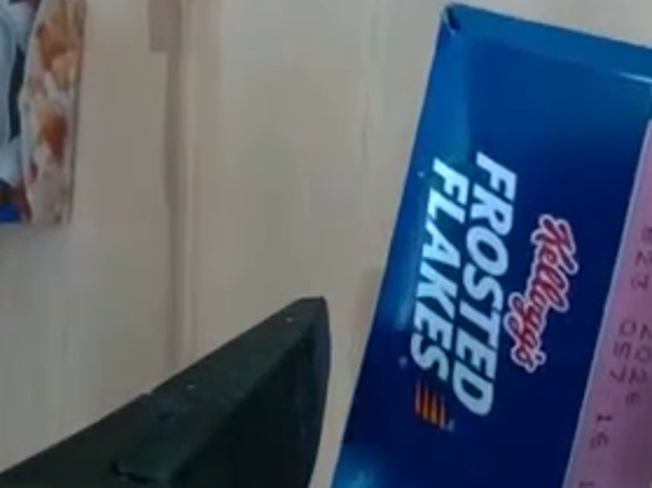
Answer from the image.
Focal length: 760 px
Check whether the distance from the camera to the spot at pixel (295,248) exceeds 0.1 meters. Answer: Yes.
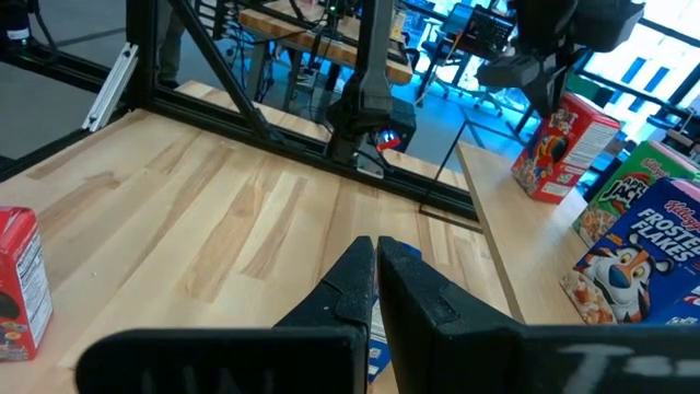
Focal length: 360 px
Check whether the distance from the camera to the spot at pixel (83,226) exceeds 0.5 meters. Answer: No.
